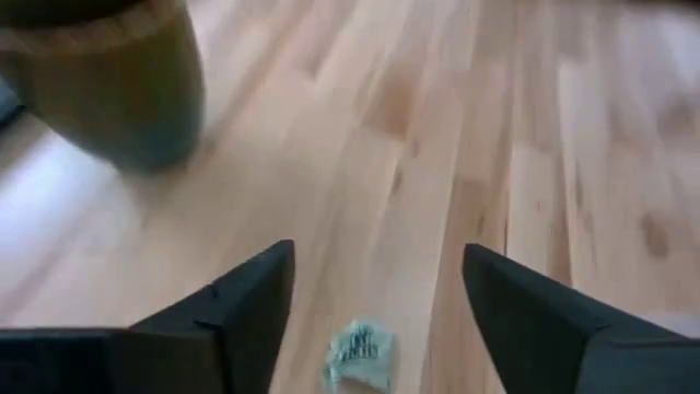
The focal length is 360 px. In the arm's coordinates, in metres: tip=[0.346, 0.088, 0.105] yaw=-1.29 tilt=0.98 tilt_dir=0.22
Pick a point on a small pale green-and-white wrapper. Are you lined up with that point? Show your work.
Small pale green-and-white wrapper: pixel (358, 357)
Going straight down, the gripper lands at: (356, 348)
Offset right in the image: about 0.001 m
Offset up in the image: about -0.004 m
Image right, in the arm's axes = (cos(yaw), sin(yaw)) = (cos(-1.29), sin(-1.29)) = (0.277, -0.961)
Image up, in the arm's axes = (-sin(yaw), cos(yaw)) = (0.961, 0.277)
Move = offset right * image right + offset up * image up = 0.001 * (0.277, -0.961) + (-0.004) * (0.961, 0.277) = (-0.004, -0.002) m
New position = tip + move = (0.346, 0.088) + (-0.004, -0.002) = (0.342, 0.086) m
Distance to move = sqrt((-0.004)^2 + (-0.002)^2) = 0.004 m
Lined up (within 0.02 m)? 0.004 < 0.02, so yes
